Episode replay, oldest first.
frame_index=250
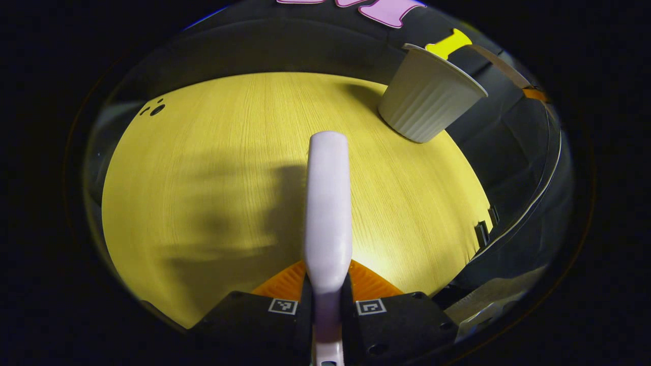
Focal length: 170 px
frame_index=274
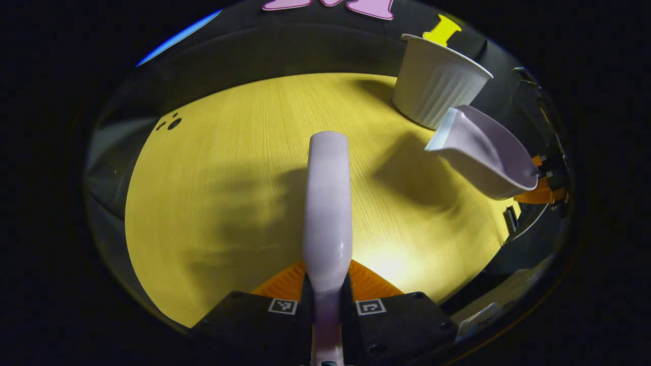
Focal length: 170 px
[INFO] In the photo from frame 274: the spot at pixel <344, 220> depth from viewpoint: 0.125 m
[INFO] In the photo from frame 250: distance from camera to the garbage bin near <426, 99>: 0.234 m
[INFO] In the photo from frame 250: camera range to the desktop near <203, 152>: 0.208 m
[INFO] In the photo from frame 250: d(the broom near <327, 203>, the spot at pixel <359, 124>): 0.264 m
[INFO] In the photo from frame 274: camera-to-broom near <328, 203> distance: 0.127 m
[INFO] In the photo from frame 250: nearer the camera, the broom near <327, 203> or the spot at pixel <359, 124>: the broom near <327, 203>
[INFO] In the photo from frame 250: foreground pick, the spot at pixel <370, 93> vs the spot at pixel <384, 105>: the spot at pixel <384, 105>
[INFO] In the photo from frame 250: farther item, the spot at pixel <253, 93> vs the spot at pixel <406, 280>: the spot at pixel <253, 93>
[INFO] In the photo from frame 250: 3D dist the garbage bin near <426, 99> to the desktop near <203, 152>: 0.427 m
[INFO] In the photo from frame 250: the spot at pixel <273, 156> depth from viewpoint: 0.237 m
